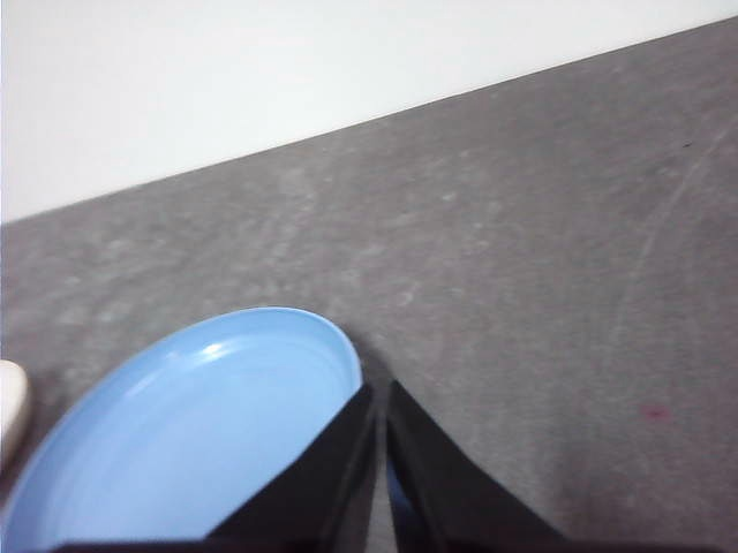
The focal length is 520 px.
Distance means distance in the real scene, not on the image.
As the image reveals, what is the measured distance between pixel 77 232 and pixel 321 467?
2.459 ft

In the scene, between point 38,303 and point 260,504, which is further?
point 38,303

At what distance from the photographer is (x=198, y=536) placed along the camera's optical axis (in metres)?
0.246

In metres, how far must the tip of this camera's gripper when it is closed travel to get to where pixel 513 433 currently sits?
0.142

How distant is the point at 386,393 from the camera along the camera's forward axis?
11.38 inches

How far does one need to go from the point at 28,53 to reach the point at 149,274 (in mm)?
421

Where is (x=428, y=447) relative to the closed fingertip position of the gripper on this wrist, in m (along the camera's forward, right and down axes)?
(-0.034, 0.008, 0.000)

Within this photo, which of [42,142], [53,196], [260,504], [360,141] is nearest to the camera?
[260,504]

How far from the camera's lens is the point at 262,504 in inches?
2.92

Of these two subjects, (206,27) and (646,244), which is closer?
(646,244)

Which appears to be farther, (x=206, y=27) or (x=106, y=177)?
(x=106, y=177)

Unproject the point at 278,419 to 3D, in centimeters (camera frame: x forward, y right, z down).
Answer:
(29.7, -5.7, 8.3)

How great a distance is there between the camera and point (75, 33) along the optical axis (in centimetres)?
67.7

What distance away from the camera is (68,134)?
763mm

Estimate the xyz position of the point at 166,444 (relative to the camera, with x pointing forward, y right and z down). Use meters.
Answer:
(0.301, -0.122, 0.098)

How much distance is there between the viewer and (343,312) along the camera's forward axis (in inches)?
14.40

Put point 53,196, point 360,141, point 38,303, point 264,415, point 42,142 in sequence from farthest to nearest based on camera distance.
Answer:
point 53,196 → point 42,142 → point 360,141 → point 38,303 → point 264,415

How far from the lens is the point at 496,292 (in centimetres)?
33.2

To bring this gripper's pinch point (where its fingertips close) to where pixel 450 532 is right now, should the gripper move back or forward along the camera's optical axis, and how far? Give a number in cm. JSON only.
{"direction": "back", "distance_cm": 5.6}

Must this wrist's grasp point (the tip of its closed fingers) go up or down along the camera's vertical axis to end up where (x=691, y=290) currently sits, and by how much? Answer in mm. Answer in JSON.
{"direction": "up", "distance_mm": 21}

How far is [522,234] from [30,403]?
14.69 inches

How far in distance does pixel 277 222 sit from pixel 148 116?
1.142 ft

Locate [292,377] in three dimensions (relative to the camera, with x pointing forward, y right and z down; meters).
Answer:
(0.320, -0.053, 0.063)

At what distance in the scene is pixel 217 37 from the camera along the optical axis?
0.665 metres

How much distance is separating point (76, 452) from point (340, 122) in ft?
1.742

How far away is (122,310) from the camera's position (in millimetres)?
475

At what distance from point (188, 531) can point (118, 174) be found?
0.684 meters
